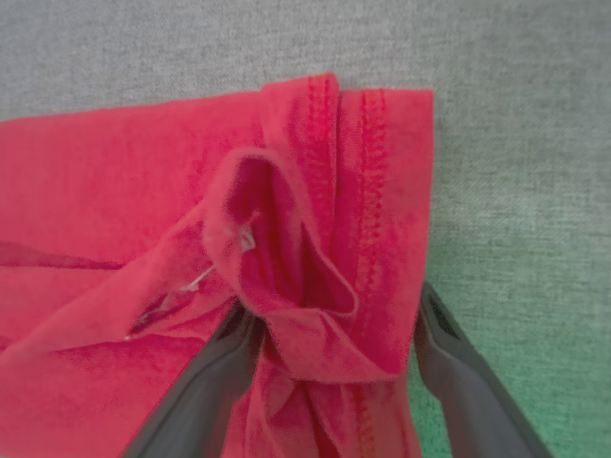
Range to the point at (240,359)?
=> Approx. 7.8 centimetres.
Point to any red hem.
=> (371,156)
From the camera, how far is the point at (31,120)?
=> Approx. 13.2 centimetres.
